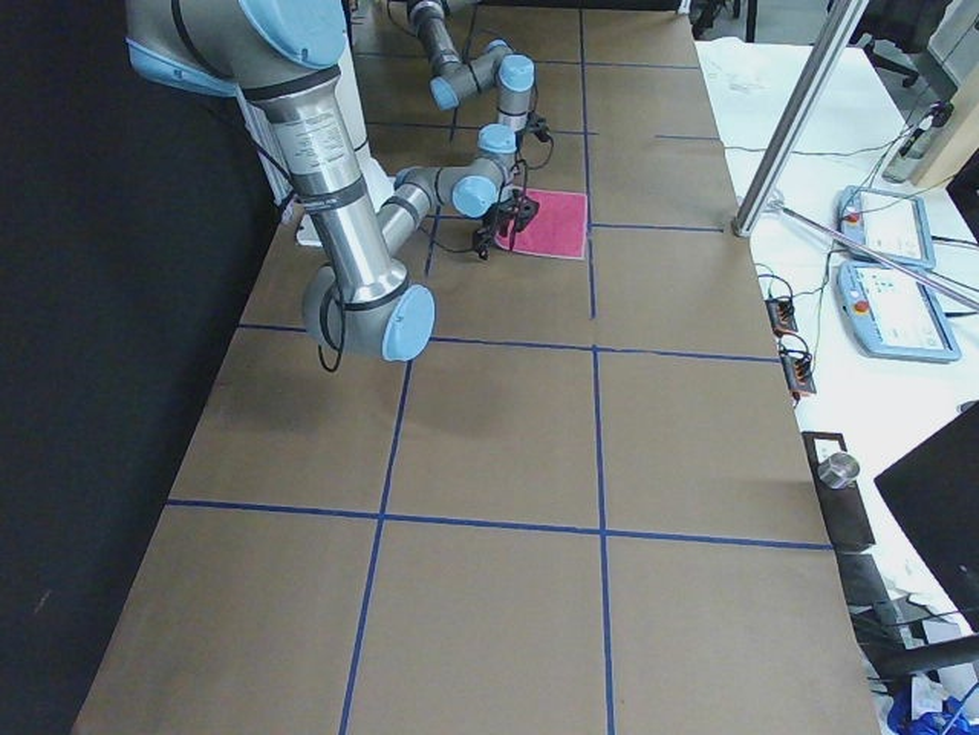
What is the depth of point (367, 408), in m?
1.150
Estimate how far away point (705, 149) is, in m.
1.639
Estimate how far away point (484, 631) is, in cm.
91.2
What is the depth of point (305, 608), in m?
0.934
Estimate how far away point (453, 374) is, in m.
1.195
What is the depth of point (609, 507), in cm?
103.0
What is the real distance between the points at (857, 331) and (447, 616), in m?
1.171
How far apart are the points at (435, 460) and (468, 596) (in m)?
0.257
